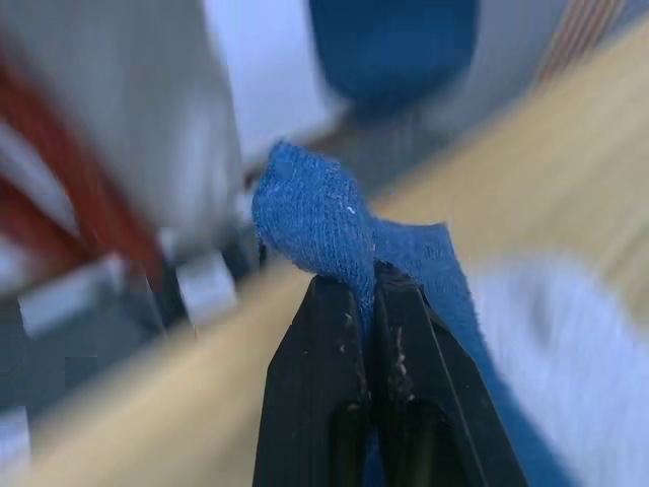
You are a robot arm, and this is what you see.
which farther pixel (41, 461) or pixel (353, 349): pixel (41, 461)
depth reading for pixel (401, 242): 4.9 inches
lens-to-pixel (307, 199) distance: 3.5 inches
